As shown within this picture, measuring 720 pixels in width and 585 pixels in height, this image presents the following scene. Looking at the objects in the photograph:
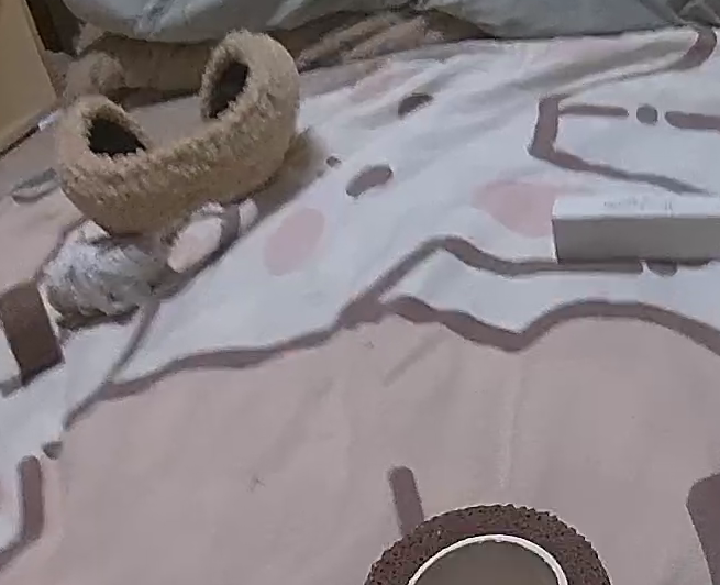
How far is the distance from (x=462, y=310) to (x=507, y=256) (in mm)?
37

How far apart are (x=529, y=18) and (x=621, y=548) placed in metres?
0.61

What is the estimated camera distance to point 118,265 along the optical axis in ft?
1.11

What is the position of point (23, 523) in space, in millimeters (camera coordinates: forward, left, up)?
(219, 128, -75)

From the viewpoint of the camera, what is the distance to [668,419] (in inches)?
6.60

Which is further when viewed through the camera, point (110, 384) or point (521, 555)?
point (110, 384)

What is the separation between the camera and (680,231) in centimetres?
22.7

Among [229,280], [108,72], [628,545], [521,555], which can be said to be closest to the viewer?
[521,555]

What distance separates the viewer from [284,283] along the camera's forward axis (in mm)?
299

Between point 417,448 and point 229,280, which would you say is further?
point 229,280

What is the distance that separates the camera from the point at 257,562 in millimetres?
168

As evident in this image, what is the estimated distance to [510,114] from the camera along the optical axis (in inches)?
14.25

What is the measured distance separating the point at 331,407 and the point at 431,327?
0.05m

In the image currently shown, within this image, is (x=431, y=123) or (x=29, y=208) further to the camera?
(x=29, y=208)

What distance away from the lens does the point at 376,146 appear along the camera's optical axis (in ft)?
1.22

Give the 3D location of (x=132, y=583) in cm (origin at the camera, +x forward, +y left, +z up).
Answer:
(17.6, 6.9, -7.9)

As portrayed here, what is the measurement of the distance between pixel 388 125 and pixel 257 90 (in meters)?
0.09

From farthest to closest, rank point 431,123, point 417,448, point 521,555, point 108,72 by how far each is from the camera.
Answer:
1. point 108,72
2. point 431,123
3. point 417,448
4. point 521,555

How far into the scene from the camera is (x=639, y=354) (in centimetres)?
19.4

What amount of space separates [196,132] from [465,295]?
0.554 ft

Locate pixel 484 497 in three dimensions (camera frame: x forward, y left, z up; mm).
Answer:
(164, -31, -52)

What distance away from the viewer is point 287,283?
298 millimetres

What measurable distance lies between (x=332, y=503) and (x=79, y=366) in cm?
19.5
